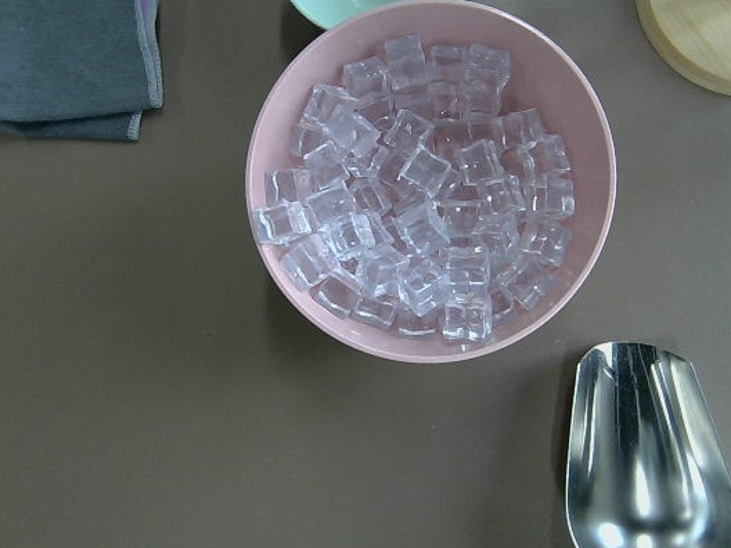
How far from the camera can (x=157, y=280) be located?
45.7 cm

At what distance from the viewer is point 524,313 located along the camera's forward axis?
0.339 meters

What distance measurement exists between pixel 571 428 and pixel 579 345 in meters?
0.058

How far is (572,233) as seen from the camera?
350 mm

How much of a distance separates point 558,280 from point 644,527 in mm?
167

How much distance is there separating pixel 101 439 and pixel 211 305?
12.0 centimetres

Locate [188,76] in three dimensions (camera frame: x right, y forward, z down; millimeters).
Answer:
(-128, 464, -143)

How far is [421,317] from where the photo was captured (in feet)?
1.188

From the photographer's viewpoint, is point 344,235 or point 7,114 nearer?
point 344,235

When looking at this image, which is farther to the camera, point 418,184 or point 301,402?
point 301,402

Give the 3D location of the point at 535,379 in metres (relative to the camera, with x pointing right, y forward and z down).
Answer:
(0.112, 0.419, 0.070)

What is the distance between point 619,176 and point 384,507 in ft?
0.885

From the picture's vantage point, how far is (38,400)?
0.462 m

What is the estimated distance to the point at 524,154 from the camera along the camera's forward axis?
1.257ft

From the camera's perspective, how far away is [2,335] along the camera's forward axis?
18.46 inches

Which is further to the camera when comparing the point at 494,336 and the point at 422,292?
the point at 422,292

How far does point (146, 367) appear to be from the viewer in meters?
0.453

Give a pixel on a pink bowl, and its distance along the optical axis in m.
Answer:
(598, 191), 0.338 m
